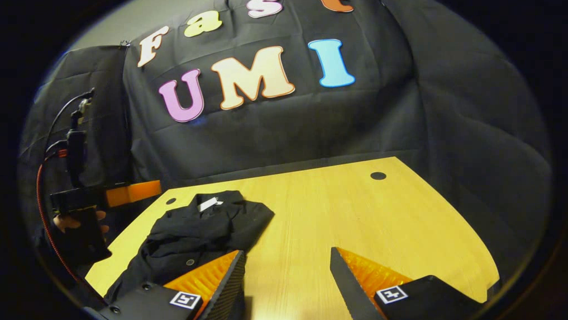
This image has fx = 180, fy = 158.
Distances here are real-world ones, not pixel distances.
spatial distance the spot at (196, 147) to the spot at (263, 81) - 524 millimetres
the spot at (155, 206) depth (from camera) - 663 millimetres
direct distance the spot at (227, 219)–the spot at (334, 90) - 749 millimetres
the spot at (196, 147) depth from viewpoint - 940 millimetres
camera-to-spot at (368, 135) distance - 852 millimetres
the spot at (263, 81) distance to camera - 793 millimetres
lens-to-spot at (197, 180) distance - 1003 millimetres
